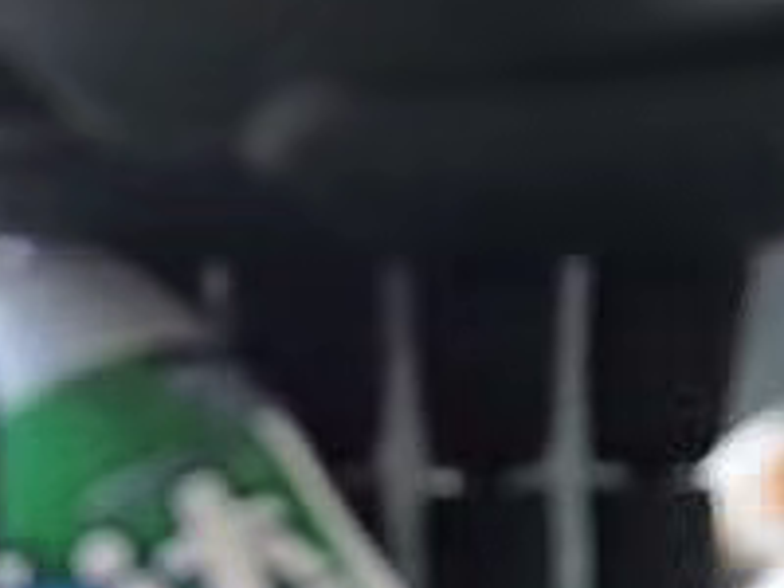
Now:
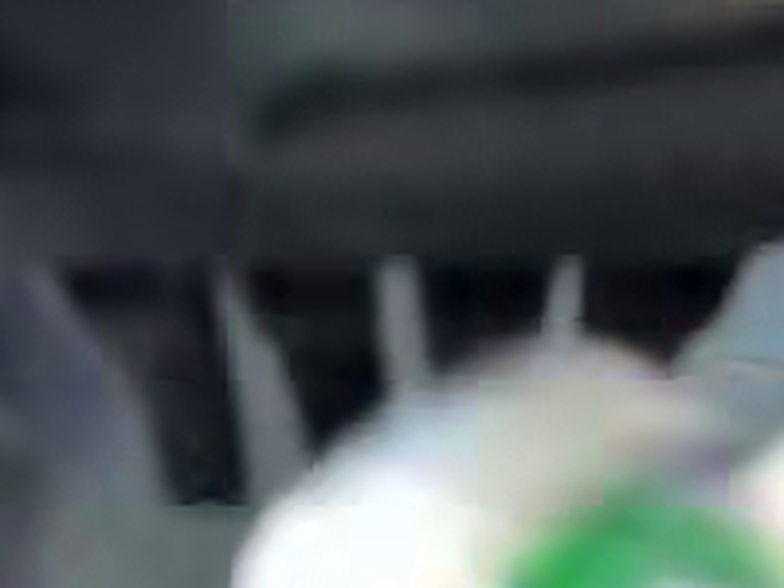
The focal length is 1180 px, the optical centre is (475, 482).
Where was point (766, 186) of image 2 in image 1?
on the gripper
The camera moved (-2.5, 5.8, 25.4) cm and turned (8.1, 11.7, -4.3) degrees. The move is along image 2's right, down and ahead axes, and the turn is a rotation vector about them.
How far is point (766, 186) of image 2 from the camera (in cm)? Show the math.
Same point in image 1: it moves with the camera, so can't triangulate
Depth ≈ 6.6 cm
